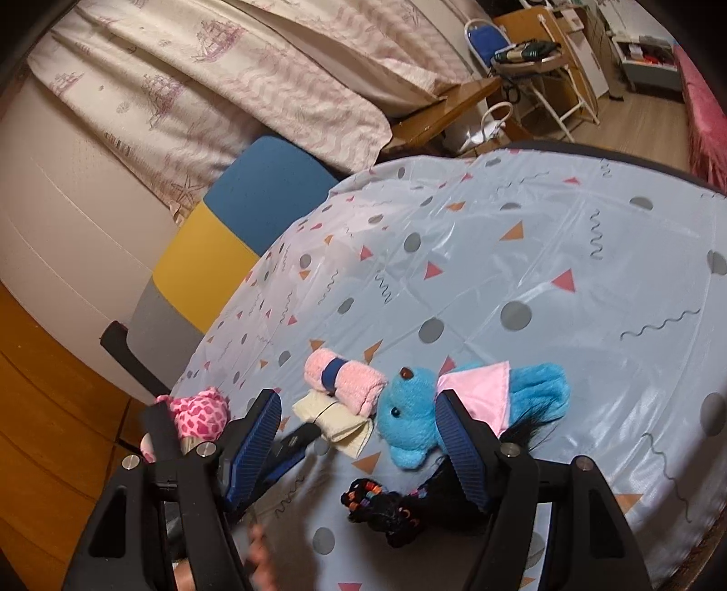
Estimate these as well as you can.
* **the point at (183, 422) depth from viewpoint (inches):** 15
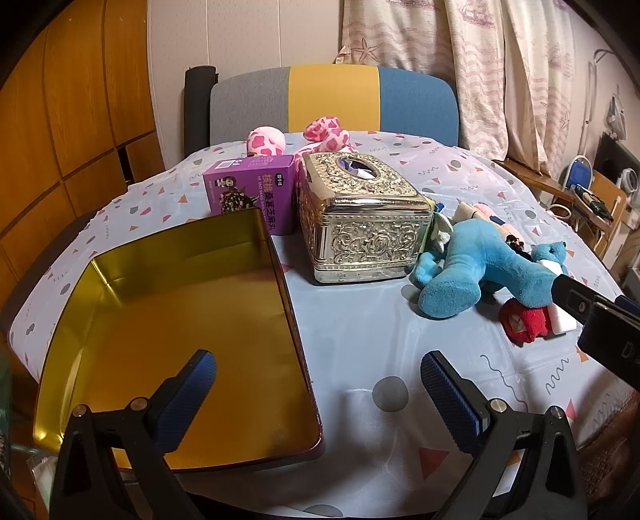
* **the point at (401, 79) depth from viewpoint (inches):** 29
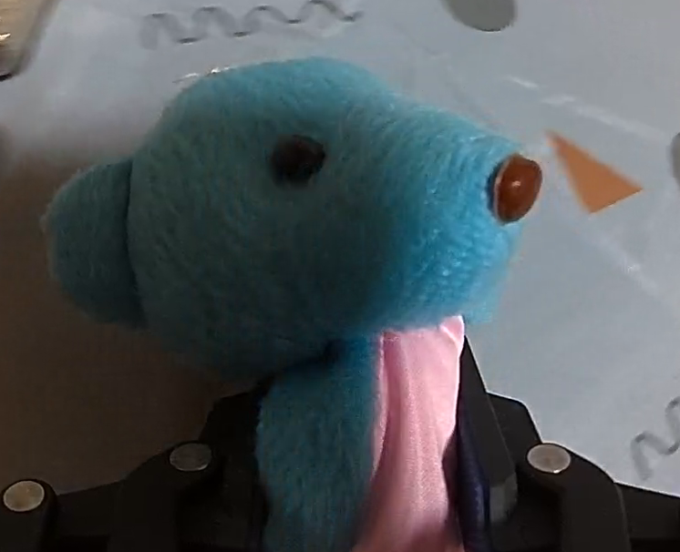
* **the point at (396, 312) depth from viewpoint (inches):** 3
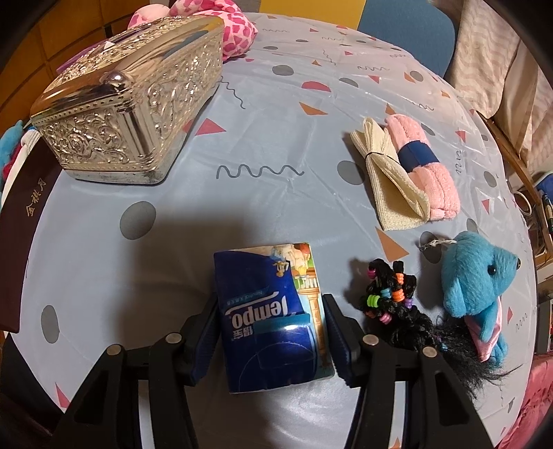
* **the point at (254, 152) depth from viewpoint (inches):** 6
